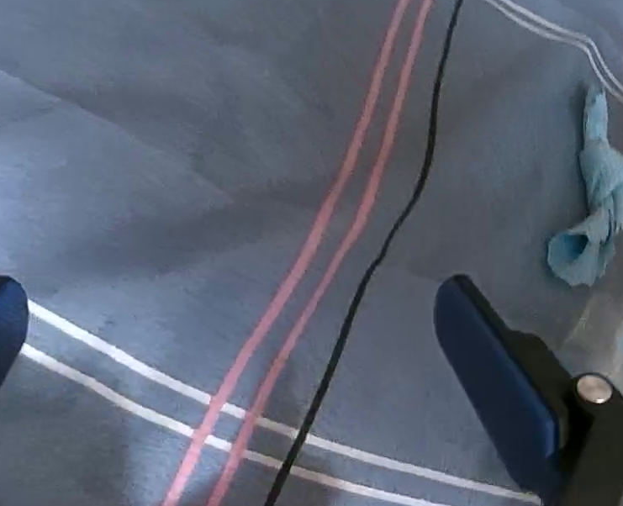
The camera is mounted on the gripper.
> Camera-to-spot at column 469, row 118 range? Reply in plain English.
From the lens, the spot at column 469, row 118 is about 26.3cm away.
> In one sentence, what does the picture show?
The picture shows a gripper over a grey fabric surface with coloured stripes, with a crumpled piece of soft material off to one side.
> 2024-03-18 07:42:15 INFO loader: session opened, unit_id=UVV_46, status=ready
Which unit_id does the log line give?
UVV_46
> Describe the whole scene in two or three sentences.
A grey cloth with pink, white and black lines fills most of the view. A twisted light blue cloth or paper lies near the right edge. Dark blue gripper fingers reach in from the left and the lower right.
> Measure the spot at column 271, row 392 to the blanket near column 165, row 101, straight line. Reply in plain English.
The spot at column 271, row 392 and the blanket near column 165, row 101 sit about 12.4cm from each other.
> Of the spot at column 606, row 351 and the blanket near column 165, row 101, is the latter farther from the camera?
No.
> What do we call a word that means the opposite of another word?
An antonym
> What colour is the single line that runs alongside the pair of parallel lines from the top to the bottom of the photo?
The single line is black.
